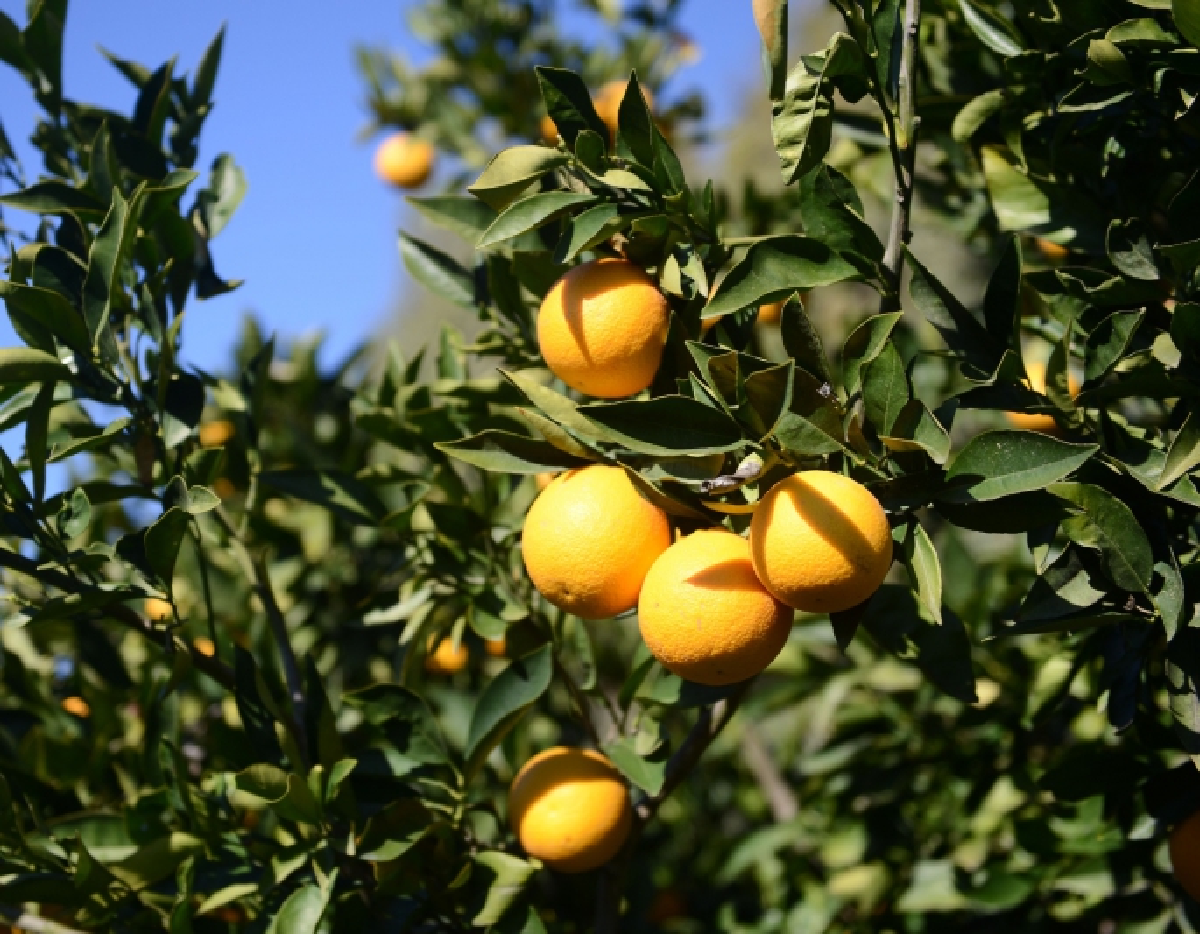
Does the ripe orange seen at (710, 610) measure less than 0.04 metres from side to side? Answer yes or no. no
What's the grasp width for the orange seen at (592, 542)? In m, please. 0.073 metres
